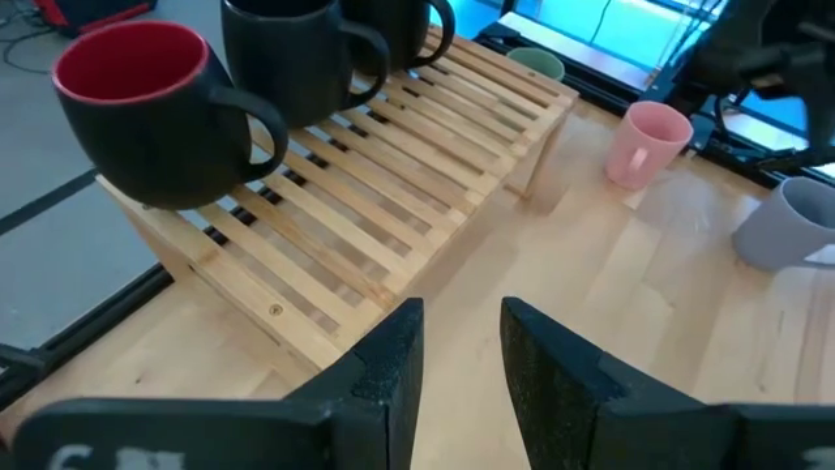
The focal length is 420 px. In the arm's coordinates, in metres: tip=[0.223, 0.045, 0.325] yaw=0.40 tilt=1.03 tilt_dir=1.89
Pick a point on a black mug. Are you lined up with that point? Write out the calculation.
Black mug: pixel (154, 106)
Going straight down, the gripper lands: below the image
Gap right in the image ≈ -0.155 m
Gap up in the image ≈ 0.155 m
Image right, in the arm's axes = (cos(yaw), sin(yaw)) = (cos(0.40), sin(0.40)) = (0.921, 0.389)
Image up, in the arm's axes = (-sin(yaw), cos(yaw)) = (-0.389, 0.921)
Move = gap right · image right + gap up · image up = -0.155 · (0.921, 0.389) + 0.155 · (-0.389, 0.921) = (-0.203, 0.082) m
Target = tip + move = (0.223, 0.045) + (-0.203, 0.082) = (0.020, 0.127) m
Distance to move = √((-0.203)² + 0.082²) = 0.219 m
Lined up (within 0.02 m)? 0.219 ≥ 0.02, so no
